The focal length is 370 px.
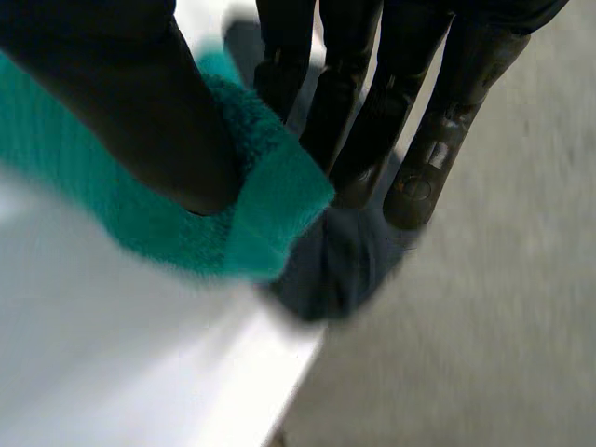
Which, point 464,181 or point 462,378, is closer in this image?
point 464,181

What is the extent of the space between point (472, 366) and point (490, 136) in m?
0.446

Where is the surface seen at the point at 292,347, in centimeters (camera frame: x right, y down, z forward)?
(-0.1, 8.6, 24.8)

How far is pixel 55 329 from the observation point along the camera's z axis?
0.146 meters

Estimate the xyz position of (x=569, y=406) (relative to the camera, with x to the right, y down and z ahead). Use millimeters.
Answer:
(502, 340, 665)

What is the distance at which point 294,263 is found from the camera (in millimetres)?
242

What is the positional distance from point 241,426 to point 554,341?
0.661 metres

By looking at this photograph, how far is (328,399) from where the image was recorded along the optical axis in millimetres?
912

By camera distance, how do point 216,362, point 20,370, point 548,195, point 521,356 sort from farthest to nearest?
point 521,356 → point 548,195 → point 216,362 → point 20,370

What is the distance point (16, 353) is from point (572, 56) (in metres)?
0.659

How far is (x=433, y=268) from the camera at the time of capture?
68.1 centimetres

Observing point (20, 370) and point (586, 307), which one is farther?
point (586, 307)

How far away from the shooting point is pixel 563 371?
2.125 feet

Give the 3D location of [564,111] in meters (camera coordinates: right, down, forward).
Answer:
(0.385, -0.156, 0.518)

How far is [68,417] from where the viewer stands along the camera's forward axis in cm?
13.9

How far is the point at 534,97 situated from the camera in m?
0.527

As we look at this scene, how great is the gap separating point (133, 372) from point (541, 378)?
2.504ft

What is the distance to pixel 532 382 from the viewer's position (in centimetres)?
67.8

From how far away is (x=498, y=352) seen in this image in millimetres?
685

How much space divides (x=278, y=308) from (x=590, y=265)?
577mm

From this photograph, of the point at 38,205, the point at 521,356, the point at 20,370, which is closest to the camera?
the point at 20,370

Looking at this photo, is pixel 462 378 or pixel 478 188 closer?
pixel 478 188

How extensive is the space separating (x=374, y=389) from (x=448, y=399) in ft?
0.518
